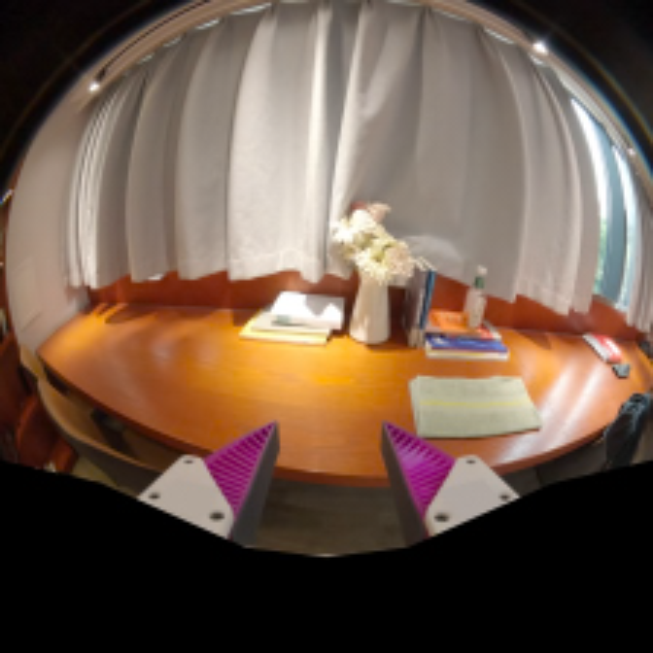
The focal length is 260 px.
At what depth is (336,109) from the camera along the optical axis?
1.648 feet

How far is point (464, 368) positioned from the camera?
0.636m

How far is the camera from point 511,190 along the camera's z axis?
53.9cm

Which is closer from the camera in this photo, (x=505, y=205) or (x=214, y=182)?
(x=505, y=205)

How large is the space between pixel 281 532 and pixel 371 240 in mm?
1176

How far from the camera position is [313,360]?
685 millimetres

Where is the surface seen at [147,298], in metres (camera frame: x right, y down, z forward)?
(-0.898, -0.135, 1.035)

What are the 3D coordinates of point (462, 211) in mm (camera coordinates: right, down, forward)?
(451, -383, 703)

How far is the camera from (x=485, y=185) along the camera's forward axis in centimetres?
61.2

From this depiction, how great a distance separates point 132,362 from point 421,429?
83.8 cm

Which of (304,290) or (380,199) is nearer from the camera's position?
(380,199)

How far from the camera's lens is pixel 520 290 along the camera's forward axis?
75.1 centimetres

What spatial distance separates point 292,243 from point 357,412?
1.854ft

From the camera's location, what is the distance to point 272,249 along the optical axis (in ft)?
2.555

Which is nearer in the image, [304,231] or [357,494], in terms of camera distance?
[304,231]

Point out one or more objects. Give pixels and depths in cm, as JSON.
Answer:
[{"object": "small bottle", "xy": [479, 298], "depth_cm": 67.2}, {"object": "blue book", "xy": [464, 345], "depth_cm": 69.8}, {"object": "open book", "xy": [298, 313], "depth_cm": 78.4}, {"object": "towel", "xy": [473, 406], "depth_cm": 49.7}]

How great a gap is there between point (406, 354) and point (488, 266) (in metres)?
0.406

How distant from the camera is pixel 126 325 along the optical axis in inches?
33.89
